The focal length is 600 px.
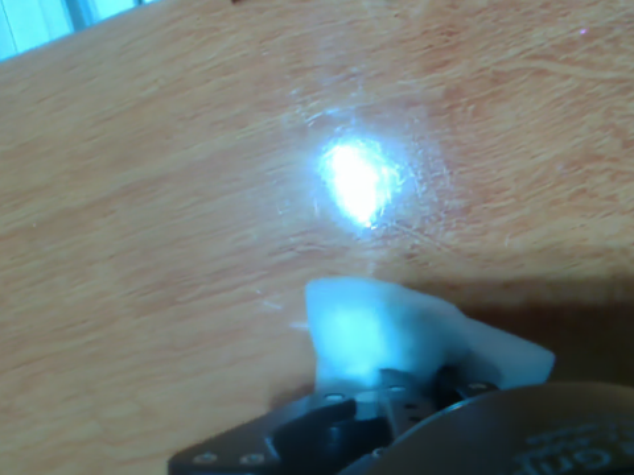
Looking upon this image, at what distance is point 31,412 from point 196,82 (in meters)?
0.142

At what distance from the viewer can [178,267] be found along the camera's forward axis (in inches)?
8.91

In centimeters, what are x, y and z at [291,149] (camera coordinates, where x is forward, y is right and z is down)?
(22.2, -1.0, -3.3)

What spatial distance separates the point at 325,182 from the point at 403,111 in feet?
0.126

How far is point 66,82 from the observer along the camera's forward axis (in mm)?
231

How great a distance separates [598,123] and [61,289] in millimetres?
208

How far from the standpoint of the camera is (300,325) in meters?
0.221

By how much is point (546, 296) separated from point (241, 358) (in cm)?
11.3

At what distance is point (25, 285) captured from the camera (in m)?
0.232

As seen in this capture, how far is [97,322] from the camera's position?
0.753 ft

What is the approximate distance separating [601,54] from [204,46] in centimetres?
14.3

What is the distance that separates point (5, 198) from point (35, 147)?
0.91 inches

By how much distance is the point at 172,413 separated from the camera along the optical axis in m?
0.227

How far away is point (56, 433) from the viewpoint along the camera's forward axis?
23.1 centimetres

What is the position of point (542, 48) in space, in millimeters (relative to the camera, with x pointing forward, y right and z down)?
(213, 80, -67)

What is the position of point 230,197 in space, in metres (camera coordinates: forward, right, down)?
(0.224, -0.033, -0.015)

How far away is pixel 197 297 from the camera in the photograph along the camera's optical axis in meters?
0.226

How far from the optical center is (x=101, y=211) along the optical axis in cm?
23.0
